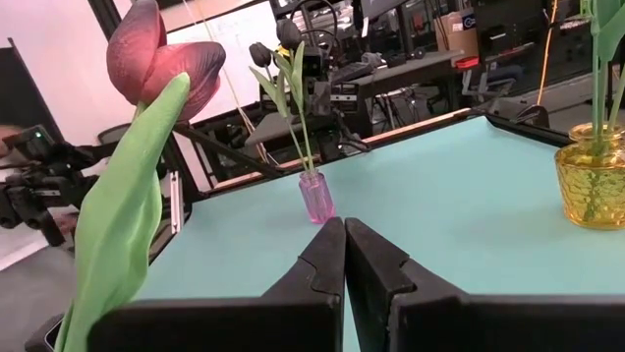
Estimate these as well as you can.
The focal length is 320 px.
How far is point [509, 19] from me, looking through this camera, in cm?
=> ~205.2 cm
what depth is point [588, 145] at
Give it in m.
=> ~0.312 m
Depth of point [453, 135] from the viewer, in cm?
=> ~70.9 cm
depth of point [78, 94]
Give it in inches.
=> ~115.8 in
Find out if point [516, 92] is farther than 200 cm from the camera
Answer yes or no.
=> Yes
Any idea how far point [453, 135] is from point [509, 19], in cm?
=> ~190.9 cm
